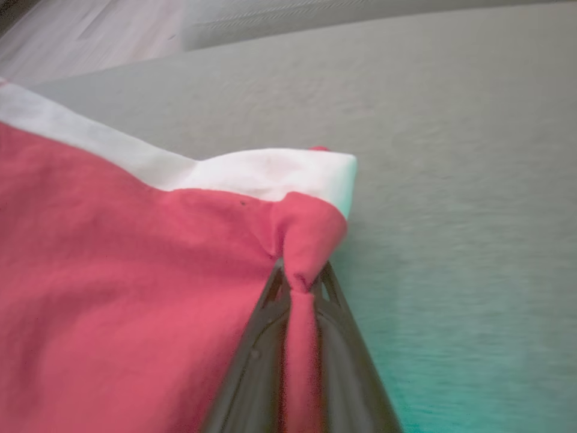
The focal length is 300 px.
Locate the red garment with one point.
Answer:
[62,270]

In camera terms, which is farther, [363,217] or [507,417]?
[363,217]

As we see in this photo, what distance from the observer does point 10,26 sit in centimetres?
192.3

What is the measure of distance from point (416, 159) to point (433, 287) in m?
0.067

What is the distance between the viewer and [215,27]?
1.343 feet

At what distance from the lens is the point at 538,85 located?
16.1 cm

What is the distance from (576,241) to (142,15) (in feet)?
5.922

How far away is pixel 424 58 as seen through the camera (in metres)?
0.196

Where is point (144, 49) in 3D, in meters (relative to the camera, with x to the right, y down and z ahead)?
(-0.570, -0.660, 1.225)

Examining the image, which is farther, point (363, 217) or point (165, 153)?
point (165, 153)

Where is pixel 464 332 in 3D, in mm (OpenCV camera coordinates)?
(64, 42, 101)

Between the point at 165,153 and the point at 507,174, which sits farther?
the point at 165,153

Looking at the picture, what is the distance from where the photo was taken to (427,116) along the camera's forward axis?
162 mm

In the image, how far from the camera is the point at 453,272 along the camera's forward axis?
113 mm

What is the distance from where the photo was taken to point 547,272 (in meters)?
0.106

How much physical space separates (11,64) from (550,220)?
7.210 feet

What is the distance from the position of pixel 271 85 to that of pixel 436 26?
5.06 inches

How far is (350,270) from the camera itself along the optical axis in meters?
0.122
